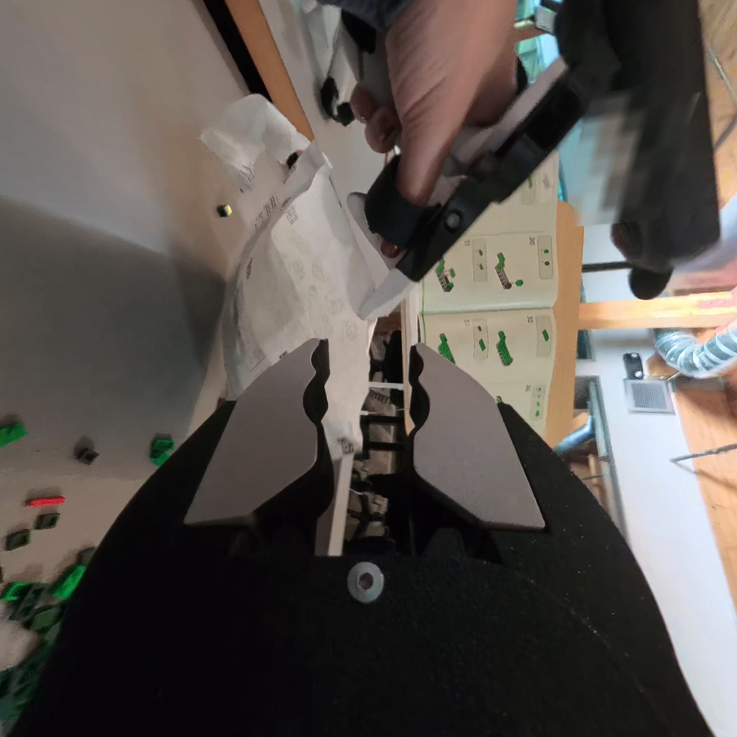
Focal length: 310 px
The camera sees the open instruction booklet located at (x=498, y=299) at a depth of 40.1 centimetres.
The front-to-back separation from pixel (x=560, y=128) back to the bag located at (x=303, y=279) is 4.4 centimetres.
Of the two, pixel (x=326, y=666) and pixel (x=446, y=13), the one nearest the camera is pixel (x=326, y=666).
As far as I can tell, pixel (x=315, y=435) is 8.0 centimetres from the camera.
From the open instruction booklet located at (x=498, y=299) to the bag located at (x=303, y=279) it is 31.8 centimetres.
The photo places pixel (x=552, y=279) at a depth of 39.6 centimetres.
